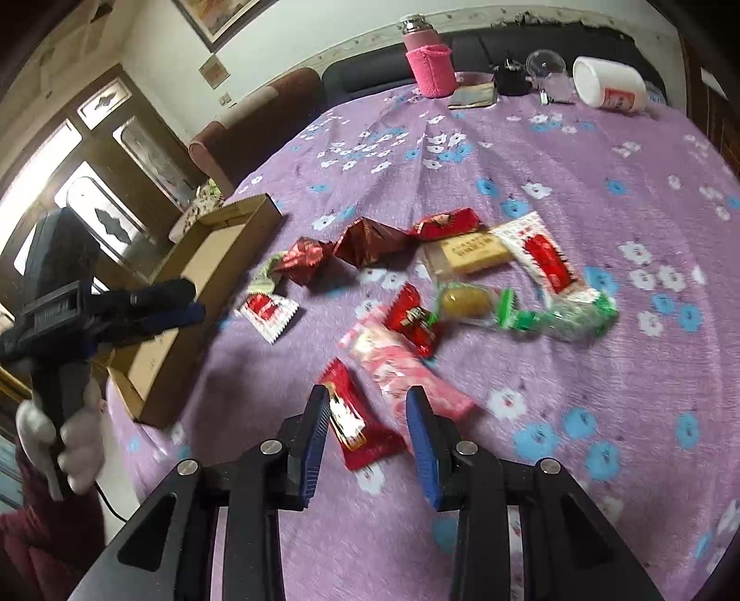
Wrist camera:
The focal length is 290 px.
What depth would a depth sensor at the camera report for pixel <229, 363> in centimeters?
approximately 23.6 cm

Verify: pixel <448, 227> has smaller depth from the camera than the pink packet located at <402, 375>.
no

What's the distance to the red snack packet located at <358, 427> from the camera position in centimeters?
approximately 14.6 cm

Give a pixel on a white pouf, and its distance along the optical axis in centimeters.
This image doesn't seem to have a white pouf in it.

